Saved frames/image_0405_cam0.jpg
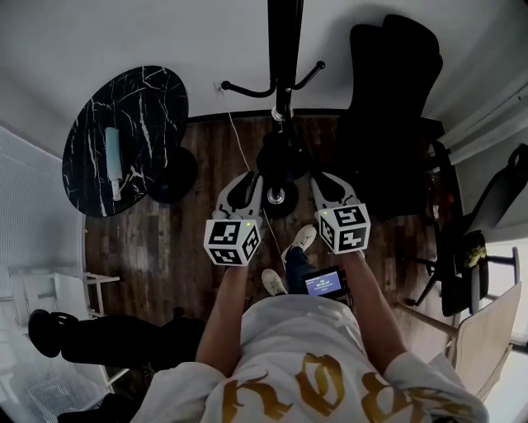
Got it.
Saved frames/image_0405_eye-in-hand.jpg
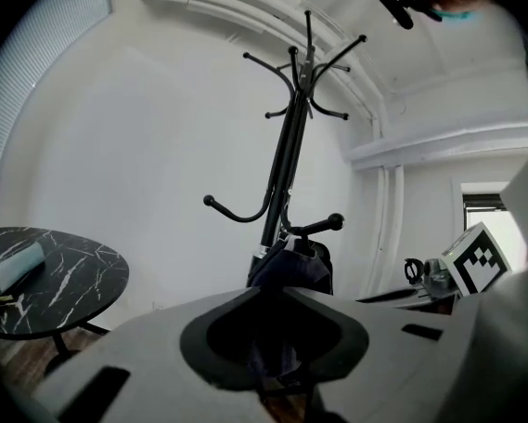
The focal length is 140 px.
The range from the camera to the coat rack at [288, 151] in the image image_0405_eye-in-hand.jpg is twenty-seven centimetres.
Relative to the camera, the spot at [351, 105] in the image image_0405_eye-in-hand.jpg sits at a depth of one hundred forty-two centimetres.
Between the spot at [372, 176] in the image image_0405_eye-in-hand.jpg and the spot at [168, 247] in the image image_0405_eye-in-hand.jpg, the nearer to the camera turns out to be the spot at [168, 247] in the image image_0405_eye-in-hand.jpg.
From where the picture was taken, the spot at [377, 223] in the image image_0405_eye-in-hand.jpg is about one hundred seventeen centimetres away.
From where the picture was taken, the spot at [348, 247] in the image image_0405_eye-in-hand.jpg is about one hundred forty centimetres away.
